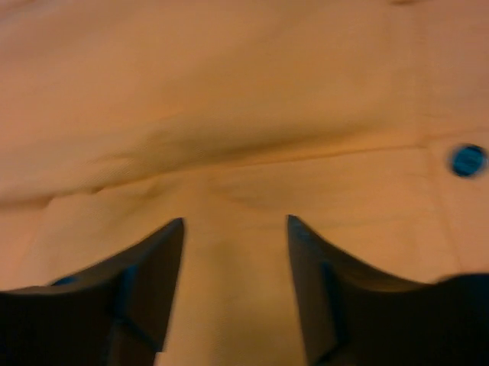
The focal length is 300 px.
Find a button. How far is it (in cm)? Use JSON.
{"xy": [469, 160], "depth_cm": 19.2}
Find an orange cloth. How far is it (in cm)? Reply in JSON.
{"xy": [136, 145], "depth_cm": 23.3}
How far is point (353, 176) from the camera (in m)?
0.21
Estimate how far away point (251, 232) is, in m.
0.21
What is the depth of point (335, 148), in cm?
21.1
